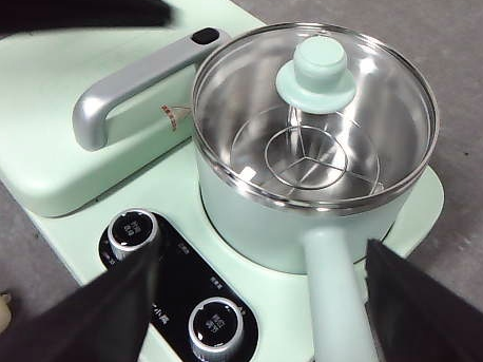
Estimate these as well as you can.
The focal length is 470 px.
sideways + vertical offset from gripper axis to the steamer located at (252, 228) It's 5mm left and 83mm down.
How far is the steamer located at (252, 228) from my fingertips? 172mm away.
